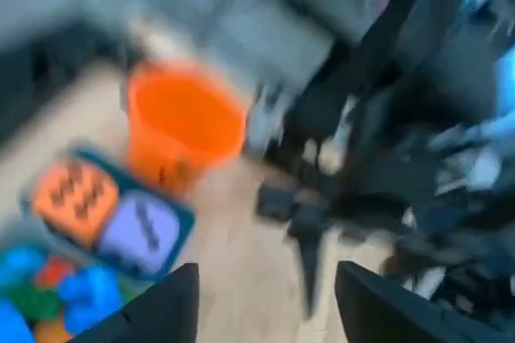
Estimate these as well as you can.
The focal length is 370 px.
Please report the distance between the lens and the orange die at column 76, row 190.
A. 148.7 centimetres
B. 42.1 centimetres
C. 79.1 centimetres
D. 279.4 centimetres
B. 42.1 centimetres
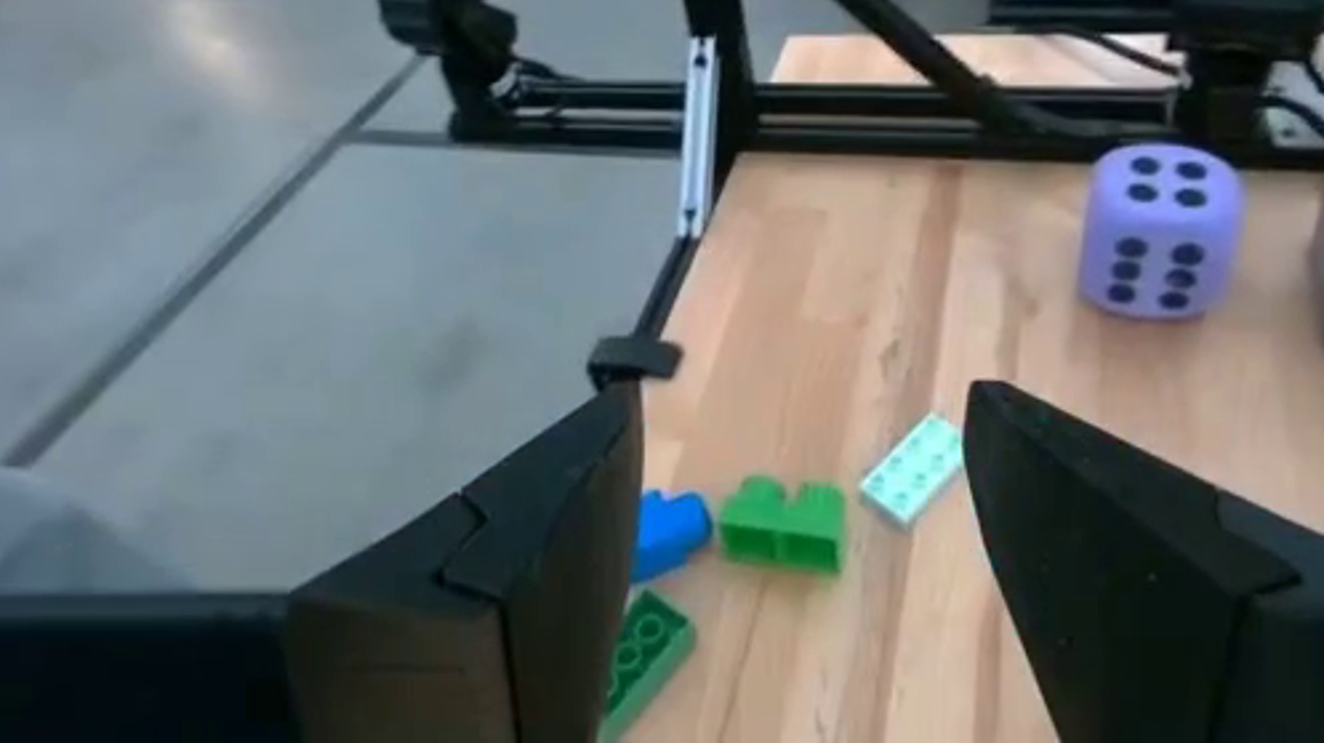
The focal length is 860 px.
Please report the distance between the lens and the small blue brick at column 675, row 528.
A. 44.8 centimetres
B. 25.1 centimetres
A. 44.8 centimetres
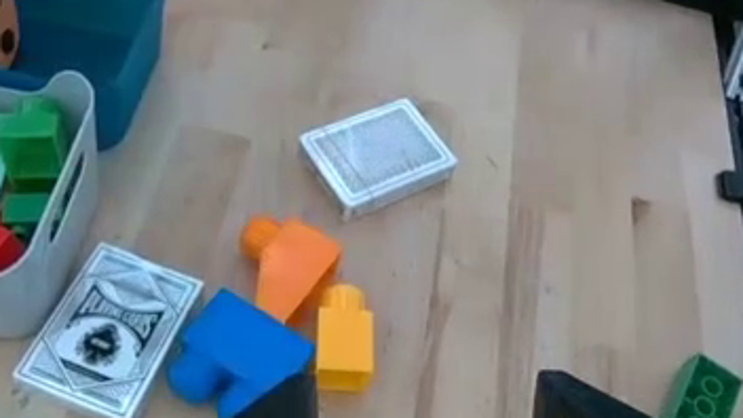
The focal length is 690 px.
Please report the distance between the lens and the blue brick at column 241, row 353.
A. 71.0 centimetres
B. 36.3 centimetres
B. 36.3 centimetres
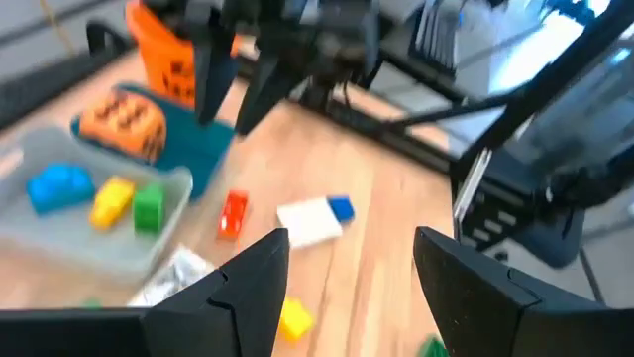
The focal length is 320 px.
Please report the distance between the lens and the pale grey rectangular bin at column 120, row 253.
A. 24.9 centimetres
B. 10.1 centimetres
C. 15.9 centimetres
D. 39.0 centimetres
D. 39.0 centimetres
